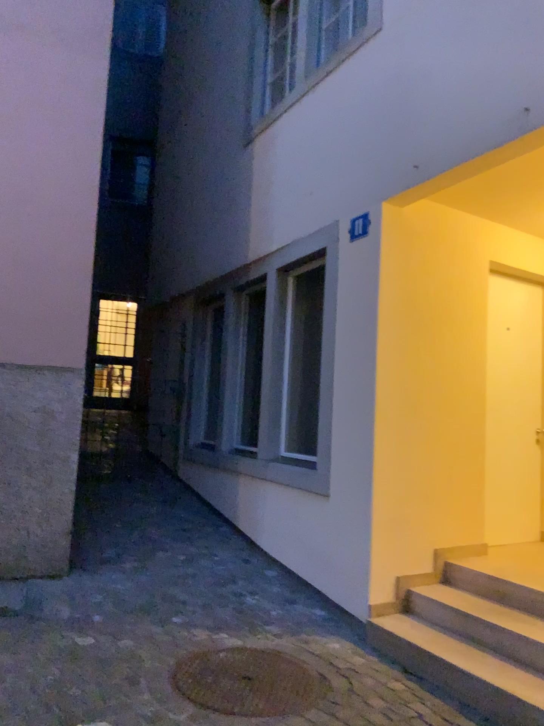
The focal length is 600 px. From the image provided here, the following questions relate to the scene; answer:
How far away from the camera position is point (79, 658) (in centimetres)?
282

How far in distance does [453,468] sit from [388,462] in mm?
620

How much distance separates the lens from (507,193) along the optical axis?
145 inches

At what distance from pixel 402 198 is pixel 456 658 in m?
2.56

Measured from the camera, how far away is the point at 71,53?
14.6ft

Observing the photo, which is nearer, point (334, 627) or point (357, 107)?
point (334, 627)

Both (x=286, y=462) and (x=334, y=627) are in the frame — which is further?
(x=286, y=462)

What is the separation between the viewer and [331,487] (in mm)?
3828

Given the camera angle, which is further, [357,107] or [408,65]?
[357,107]

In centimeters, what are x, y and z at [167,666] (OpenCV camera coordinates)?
(-49, 146, 281)

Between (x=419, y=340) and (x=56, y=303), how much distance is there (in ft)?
8.28

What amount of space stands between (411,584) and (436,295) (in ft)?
5.99

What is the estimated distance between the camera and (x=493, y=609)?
10.5 ft

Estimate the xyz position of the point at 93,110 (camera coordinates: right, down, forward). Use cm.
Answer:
(-131, -180, 443)

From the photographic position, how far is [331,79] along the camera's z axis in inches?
172

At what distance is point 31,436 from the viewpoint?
4.11 meters

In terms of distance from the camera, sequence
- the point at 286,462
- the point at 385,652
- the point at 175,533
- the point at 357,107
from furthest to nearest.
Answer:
the point at 175,533
the point at 286,462
the point at 357,107
the point at 385,652

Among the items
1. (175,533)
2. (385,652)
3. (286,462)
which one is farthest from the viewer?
(175,533)

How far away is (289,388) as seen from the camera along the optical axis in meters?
4.73

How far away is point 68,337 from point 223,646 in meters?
2.33

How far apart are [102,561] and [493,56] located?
157 inches

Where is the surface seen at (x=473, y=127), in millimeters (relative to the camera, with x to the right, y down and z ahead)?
(1032, -1159, 3055)

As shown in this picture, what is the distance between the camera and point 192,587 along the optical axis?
391 centimetres
